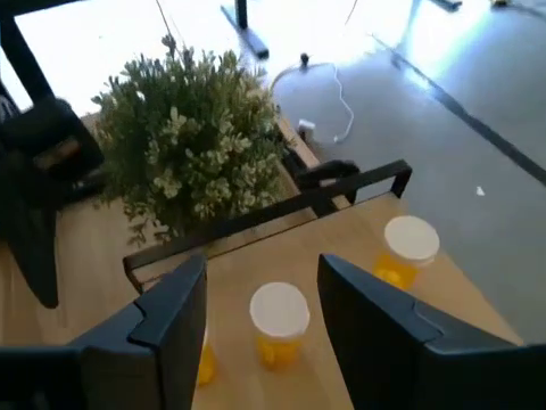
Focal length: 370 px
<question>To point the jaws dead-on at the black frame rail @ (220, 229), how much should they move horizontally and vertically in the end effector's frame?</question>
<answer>1.9 centimeters left and 3.9 centimeters down.</answer>
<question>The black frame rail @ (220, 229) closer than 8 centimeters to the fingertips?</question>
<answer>No.</answer>
